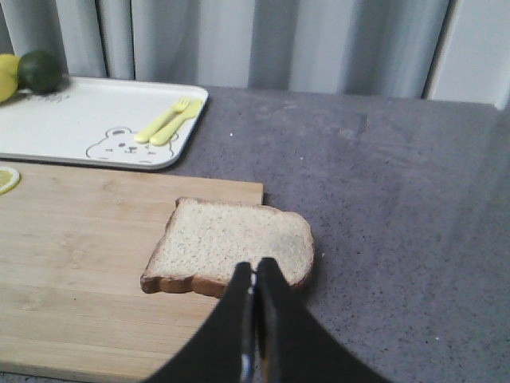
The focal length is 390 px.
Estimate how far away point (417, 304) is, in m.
0.341
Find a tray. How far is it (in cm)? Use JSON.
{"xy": [85, 124], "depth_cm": 58.0}
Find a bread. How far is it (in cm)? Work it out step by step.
Position in the image: (211, 235)
Edge pixels: (157, 244), (313, 255)
Size in the image = √((313 - 157)² + (255 - 244)²) = 156 px
Actual size ≈ 13.6 cm
Depth = focal length · actual size / size in the image = 390 · 13.6 / 156 = 34.0 cm
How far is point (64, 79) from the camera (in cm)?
71.2
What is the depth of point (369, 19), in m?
0.672
